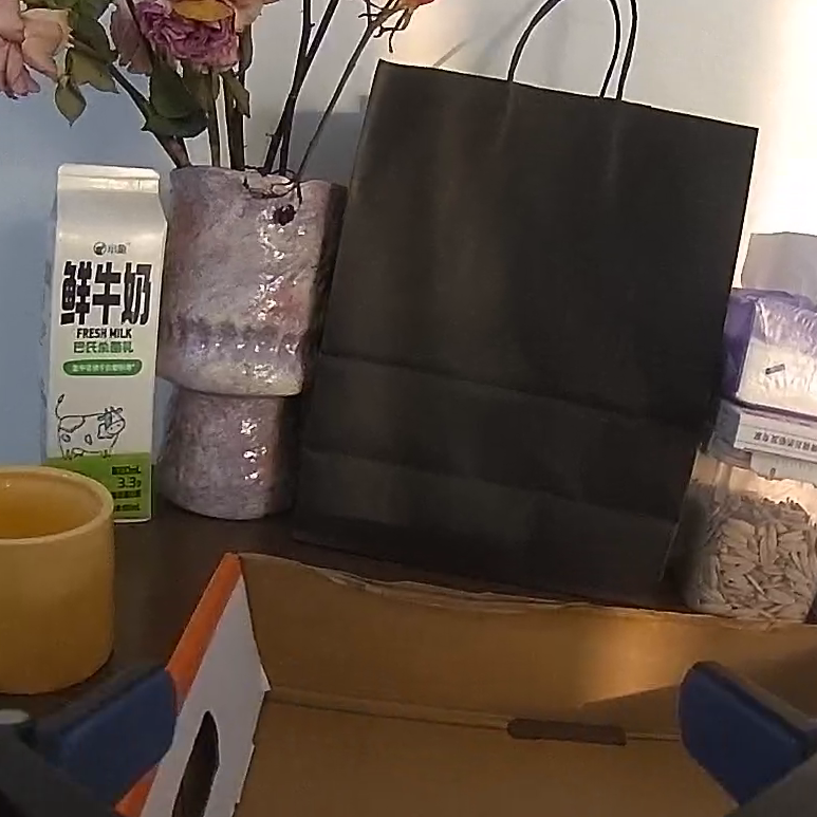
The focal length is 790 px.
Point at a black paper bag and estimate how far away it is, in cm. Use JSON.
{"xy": [519, 373], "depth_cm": 50.2}
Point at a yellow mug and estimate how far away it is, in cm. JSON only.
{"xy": [8, 597], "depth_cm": 29.1}
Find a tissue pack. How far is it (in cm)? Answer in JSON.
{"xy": [795, 358], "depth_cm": 45.3}
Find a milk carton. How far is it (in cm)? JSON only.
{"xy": [108, 220], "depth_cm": 44.4}
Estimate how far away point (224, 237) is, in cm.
47.7
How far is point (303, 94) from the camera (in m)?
0.54
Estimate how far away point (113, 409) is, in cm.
48.0
